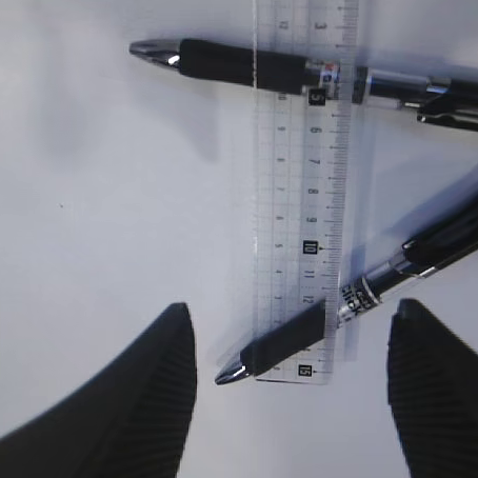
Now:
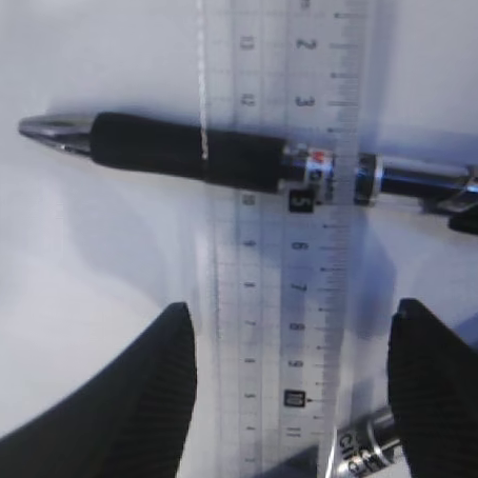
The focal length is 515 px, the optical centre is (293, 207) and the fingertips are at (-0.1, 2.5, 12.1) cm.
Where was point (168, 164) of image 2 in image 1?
[230, 72]
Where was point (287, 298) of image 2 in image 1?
[306, 169]
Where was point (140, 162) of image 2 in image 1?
[211, 71]
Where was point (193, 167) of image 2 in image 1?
[246, 78]
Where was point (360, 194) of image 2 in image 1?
[356, 93]
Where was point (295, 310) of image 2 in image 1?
[312, 178]
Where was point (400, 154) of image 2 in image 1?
[384, 70]
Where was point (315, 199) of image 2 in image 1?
[326, 96]
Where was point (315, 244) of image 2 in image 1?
[326, 129]
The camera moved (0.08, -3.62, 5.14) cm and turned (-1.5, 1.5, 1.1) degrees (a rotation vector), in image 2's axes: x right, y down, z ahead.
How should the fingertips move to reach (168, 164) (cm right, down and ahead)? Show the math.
In image 1: (230, 72)
Lens distortion: small
With the camera's turn undone = (230, 72) rotated by (1.5, -1.5, -1.1) degrees = (213, 58)
Disparity in y = 58 - 164 = -106 px
Pixels from centre = 58 - 207 = -149 px
Depth = (focal length * move down - pixels from centre * move ahead) / disparity = (515 * (-3.62) - (-149) * 5.14) / (-106) = (-1864.3 - (-765.86)) / (-106) = -1098.44 / (-106) = 10.4 cm
Right of the camera = (x - centre x) * depth / focal length = (168 - 293) * 10.4 / 515 = -2.5 cm
Down from the camera = (y - centre y) * depth / focal length = (164 - 207) * 10.4 / 515 = -0.9 cm
Offset = (right, down, depth) - fingertips = (-2.5, -0.9, 10.4) - (-0.1, 2.5, 12.1) = (-2.4, -3.4, -1.7) cm
Between the fingers? no
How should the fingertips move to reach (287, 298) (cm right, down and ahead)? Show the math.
In image 1: (306, 169)
Lens distortion: small
With the camera's turn undone = (306, 169) rotated by (1.5, -1.5, -1.1) degrees = (292, 155)
Disparity in y = 155 - 298 = -143 px
Pixels from centre = 155 - 207 = -52 px
Depth = (focal length * move down - pixels from centre * move ahead) / disparity = (515 * (-3.62) - (-52) * 5.14) / (-143) = (-1864.3 - (-267.28)) / (-143) = -1597.02 / (-143) = 11.2 cm
Right of the camera = (x - centre x) * depth / focal length = (287 - 293) * 11.2 / 515 = -0.1 cm
Down from the camera = (y - centre y) * depth / focal length = (298 - 207) * 11.2 / 515 = 2.0 cm
Offset = (right, down, depth) - fingertips = (-0.1, 2.0, 11.2) - (-0.1, 2.5, 12.1) = (0.0, -0.5, -0.9) cm
Between the fingers? yes
